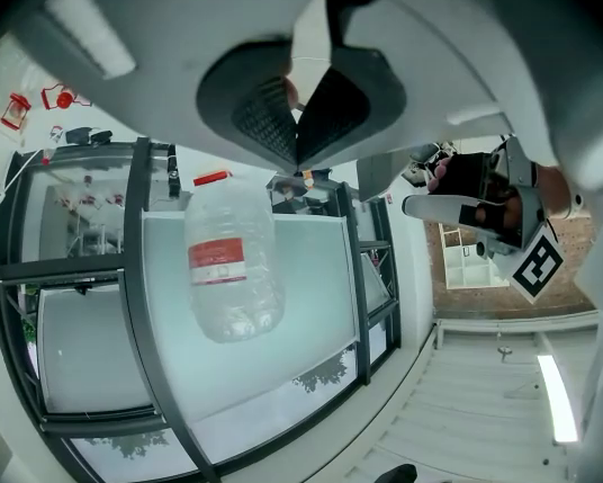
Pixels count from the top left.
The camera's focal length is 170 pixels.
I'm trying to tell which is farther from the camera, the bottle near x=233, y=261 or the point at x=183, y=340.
The point at x=183, y=340.
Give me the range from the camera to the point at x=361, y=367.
About 147.1 cm.
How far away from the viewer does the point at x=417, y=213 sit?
About 16.1 cm.
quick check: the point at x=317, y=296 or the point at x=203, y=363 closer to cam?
The point at x=203, y=363.
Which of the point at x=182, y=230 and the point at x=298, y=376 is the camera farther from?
The point at x=298, y=376.
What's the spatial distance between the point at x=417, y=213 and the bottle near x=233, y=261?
About 35.2 cm.
